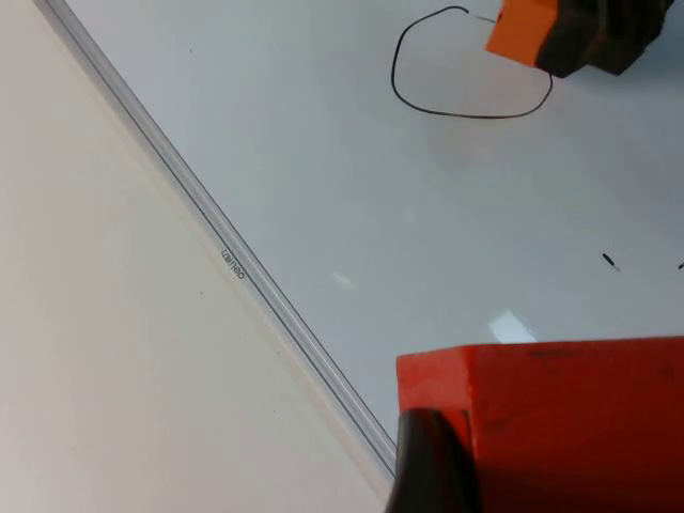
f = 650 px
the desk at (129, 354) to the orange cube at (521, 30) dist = 11.4 in
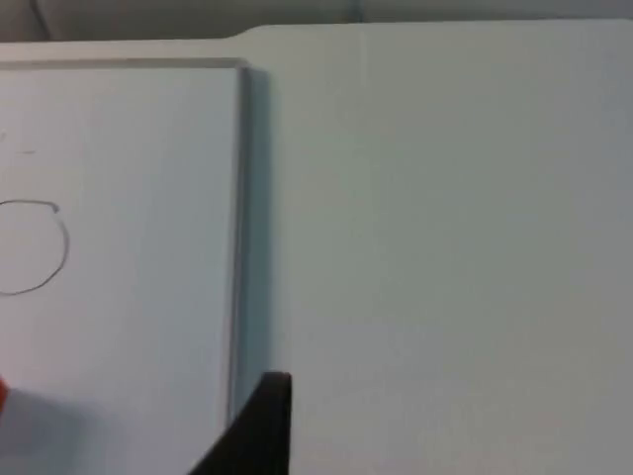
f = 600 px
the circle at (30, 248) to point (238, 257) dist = 6.6 in
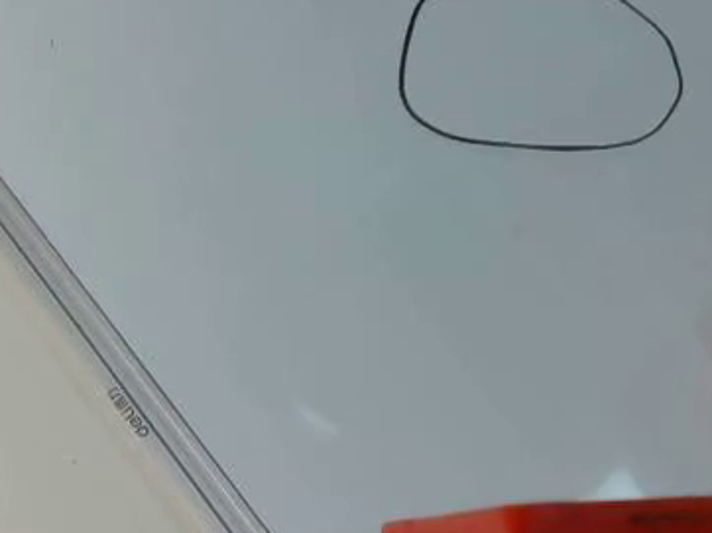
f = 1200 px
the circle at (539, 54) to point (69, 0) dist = 7.5 in
